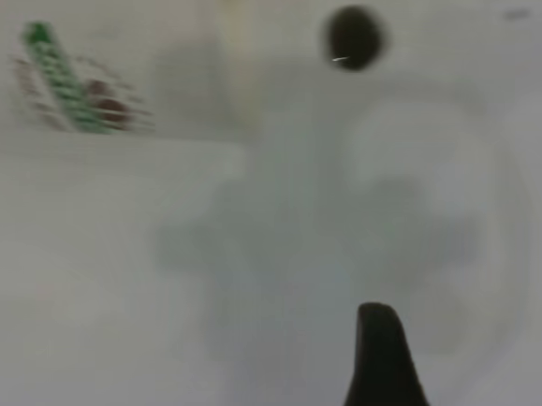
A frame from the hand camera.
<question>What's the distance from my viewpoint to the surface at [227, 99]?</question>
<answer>28.7 cm.</answer>
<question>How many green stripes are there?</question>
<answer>There is one green stripe.</answer>
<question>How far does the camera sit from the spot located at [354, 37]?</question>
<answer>28.5 cm.</answer>
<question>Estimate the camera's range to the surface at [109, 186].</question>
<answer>29.2 cm.</answer>
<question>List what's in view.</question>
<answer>A pale surface, a printed green and brown design, a dark round spot, shadows and a dark gripper tip.</answer>
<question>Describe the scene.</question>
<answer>The view is a blurry close-up of a pale, greyish-white surface with soft shadows across it. A green and brown printed design is at the upper left, and a dark round spot is near the top. A dark gripper tip pokes in from the bottom edge.</answer>
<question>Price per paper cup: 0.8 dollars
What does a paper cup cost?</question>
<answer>A paper cup costs 0.8 dollars.</answer>
